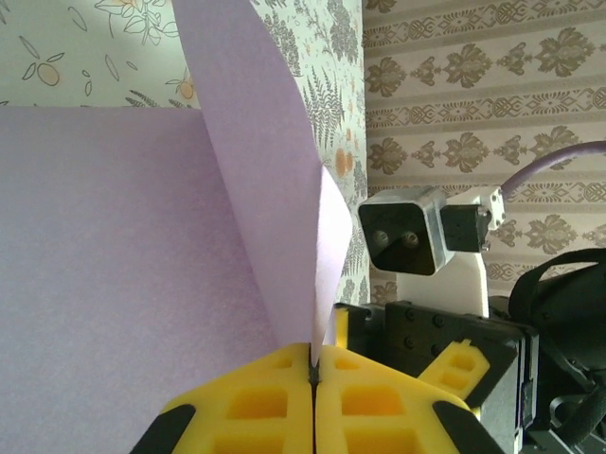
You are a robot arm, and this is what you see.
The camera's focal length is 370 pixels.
1. Forward distance along the gripper's axis, fingertips to the paper at 133,300 in centimeters?
4.4cm
2. Which way should the end effector shift to line up with the paper at 133,300, left or right?
left
